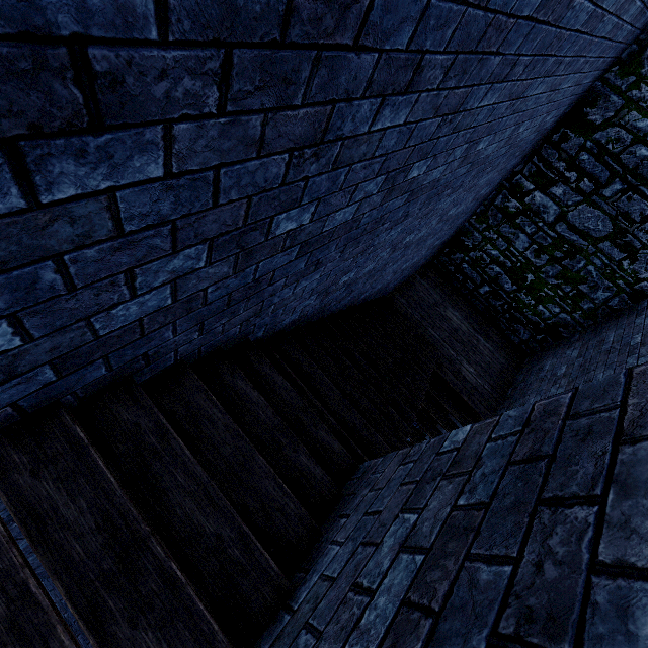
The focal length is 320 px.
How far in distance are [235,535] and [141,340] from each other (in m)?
1.15

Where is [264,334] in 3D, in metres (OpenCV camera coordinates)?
(-0.61, 0.11, 3.32)

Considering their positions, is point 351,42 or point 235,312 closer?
point 351,42

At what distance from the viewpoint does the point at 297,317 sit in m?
3.72

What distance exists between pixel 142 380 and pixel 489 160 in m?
5.12

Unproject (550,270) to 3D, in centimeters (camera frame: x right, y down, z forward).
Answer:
(561, -132, 804)

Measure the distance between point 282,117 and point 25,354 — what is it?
1.32 metres

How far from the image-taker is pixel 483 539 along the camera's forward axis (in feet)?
3.22

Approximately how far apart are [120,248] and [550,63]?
413 cm

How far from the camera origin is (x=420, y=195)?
3467 mm

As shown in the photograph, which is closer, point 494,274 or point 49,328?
point 49,328

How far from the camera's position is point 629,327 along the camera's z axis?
661cm

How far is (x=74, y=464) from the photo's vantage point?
4.91 ft

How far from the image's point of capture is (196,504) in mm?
1731

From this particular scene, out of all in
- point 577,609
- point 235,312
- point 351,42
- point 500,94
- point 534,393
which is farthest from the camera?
point 534,393

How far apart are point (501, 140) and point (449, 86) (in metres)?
2.82

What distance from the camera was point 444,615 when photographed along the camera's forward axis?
860mm

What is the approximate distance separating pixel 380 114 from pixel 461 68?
28.0 inches

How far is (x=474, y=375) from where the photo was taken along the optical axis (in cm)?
837

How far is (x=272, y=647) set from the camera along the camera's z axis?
4.57ft

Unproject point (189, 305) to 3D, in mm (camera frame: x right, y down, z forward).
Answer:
(-745, -104, 1800)

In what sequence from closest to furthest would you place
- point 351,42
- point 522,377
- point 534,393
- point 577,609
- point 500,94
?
point 577,609, point 351,42, point 500,94, point 534,393, point 522,377
